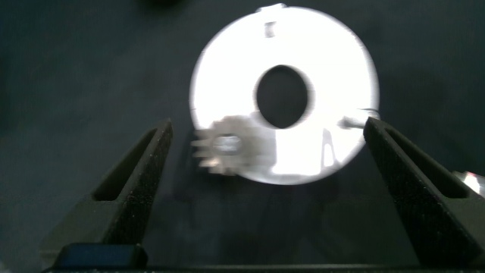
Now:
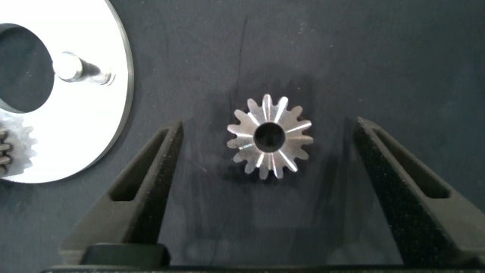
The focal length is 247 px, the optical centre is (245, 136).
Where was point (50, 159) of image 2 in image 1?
[280, 168]
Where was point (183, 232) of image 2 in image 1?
[356, 252]
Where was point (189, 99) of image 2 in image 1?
hidden
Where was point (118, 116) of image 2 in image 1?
[348, 153]
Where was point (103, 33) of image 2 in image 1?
[360, 94]
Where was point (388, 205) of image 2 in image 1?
on the gripper
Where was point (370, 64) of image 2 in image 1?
out of view
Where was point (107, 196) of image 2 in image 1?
on the gripper
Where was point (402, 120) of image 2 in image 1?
out of view
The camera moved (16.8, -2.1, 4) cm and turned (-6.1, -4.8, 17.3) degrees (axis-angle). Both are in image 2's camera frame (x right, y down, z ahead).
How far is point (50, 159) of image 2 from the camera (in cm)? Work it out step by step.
Match in image 1: (280, 168)
Lens distortion: small
Without the rotation = (280, 168) rotated by (6.1, 4.8, -17.3) degrees = (305, 127)
Shift in x = 305 − 50 = 255 px
Pixels from centre = 305 − 245 = 60 px
Depth = (focal length × move right − pixels from centre × move ahead) / shift = (247 × 16.8 − 60 × 4) / 255 = (4149.6 − 240) / 255 = 3909.6 / 255 = 15.3 cm
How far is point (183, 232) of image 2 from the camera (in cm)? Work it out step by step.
Match in image 1: (356, 252)
Lens distortion: small
Without the rotation = (356, 252) rotated by (6.1, 4.8, -17.3) degrees = (403, 185)
Shift in x = 403 − 183 = 220 px
Pixels from centre = 403 − 245 = 158 px
Depth = (focal length × move right − pixels from centre × move ahead) / shift = (247 × 16.8 − 158 × 4) / 220 = (4149.6 − 632) / 220 = 3517.6 / 220 = 16.0 cm
